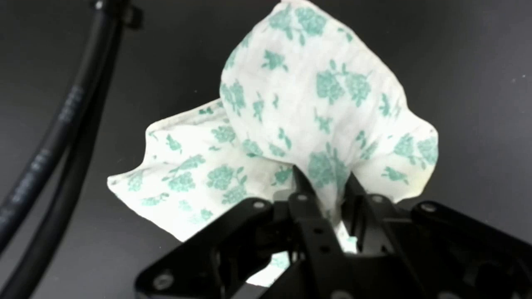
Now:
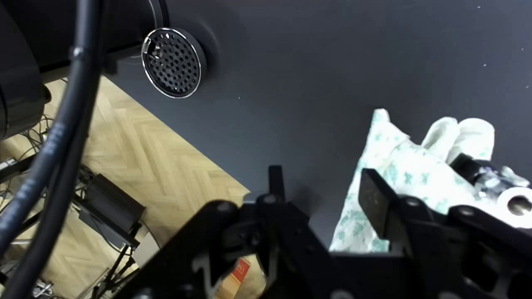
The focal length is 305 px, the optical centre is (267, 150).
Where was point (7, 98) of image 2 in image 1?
out of view
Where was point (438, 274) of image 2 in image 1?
on the gripper
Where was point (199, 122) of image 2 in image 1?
out of view
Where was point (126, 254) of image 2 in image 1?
out of view
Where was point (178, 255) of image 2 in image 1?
on the gripper
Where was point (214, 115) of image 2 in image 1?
out of view
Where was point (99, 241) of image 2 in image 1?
out of view
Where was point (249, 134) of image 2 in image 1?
out of view
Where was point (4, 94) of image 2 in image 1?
out of view
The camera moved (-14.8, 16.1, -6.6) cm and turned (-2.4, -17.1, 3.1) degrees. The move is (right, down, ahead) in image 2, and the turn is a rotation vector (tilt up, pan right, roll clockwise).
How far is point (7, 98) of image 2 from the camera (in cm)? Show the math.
In image 1: out of view, so can't triangulate
Depth by eye ~ 22.6 cm
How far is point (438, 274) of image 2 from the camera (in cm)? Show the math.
In image 1: it moves with the camera, so can't triangulate
Depth by eye ~ 7.7 cm
